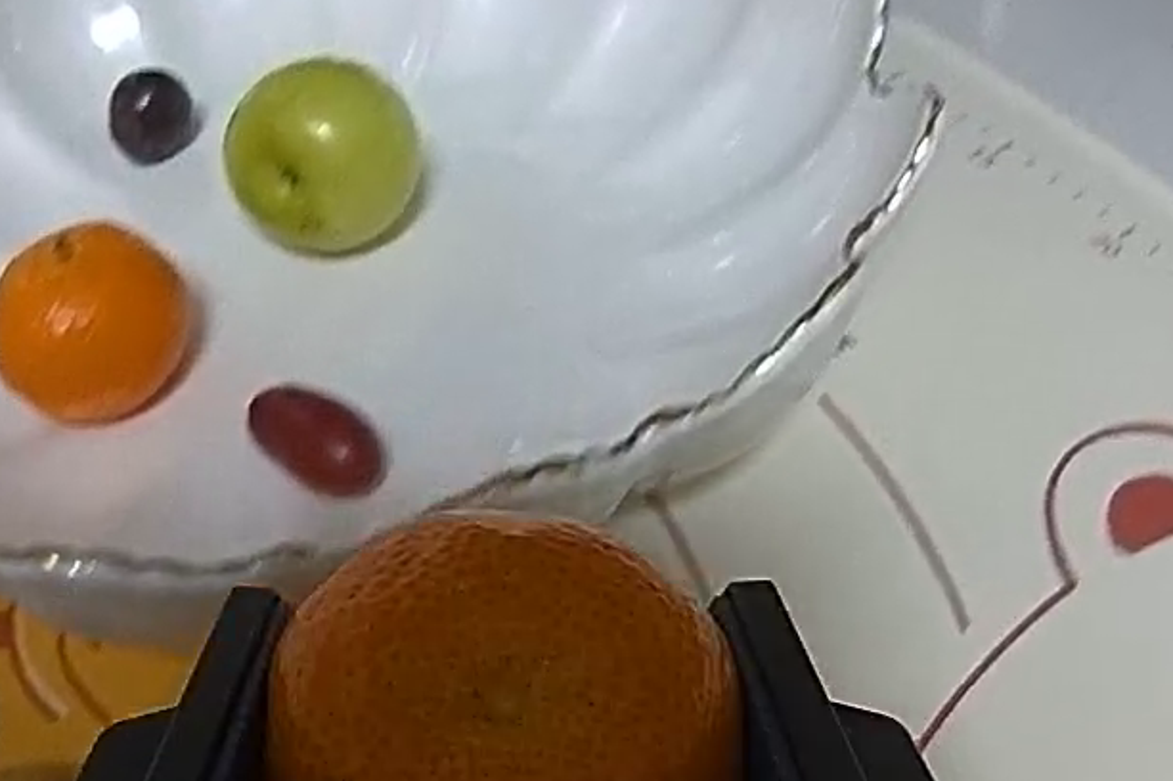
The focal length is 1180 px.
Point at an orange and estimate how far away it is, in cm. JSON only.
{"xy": [506, 737], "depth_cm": 8.9}
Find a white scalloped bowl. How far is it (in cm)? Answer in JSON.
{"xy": [666, 133], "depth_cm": 31.8}
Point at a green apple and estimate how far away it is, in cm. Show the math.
Pixel: (326, 157)
Opposite edges: (222, 156), (420, 156)
Size in pixels = 420 − 222 = 198 px
Physical size ≈ 4.8 cm
Distance from the camera = focal length × physical size ÷ size in pixels = 1180 × 4.8 ÷ 198 = 28.6 cm
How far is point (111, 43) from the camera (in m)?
0.353
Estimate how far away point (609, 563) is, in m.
0.102
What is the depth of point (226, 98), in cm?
35.4
